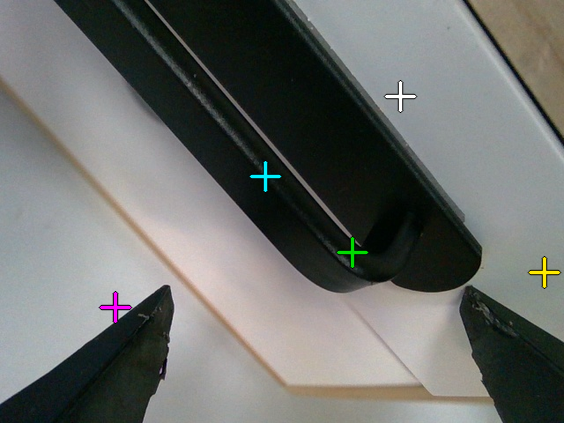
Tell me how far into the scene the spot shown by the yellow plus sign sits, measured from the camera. 8.7 centimetres
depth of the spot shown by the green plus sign 7.1 centimetres
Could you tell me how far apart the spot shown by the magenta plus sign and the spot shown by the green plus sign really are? 17.8 centimetres
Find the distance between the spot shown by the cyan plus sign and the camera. 6.9 centimetres
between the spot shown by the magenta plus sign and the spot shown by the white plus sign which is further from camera the spot shown by the magenta plus sign
